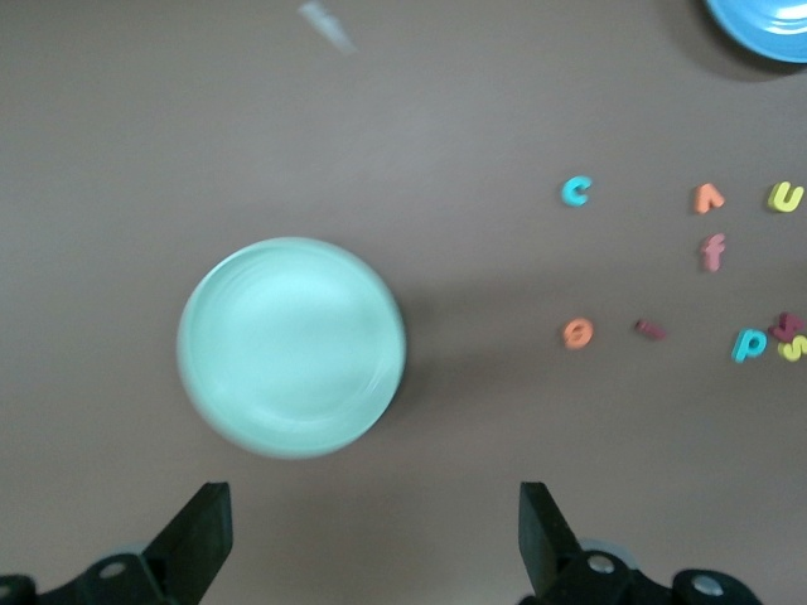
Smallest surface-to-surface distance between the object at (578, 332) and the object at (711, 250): 11.6 cm
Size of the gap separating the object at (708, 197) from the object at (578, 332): 13.6 cm
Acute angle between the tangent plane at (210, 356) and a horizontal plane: 27 degrees
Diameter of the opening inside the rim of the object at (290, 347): 18.6 cm
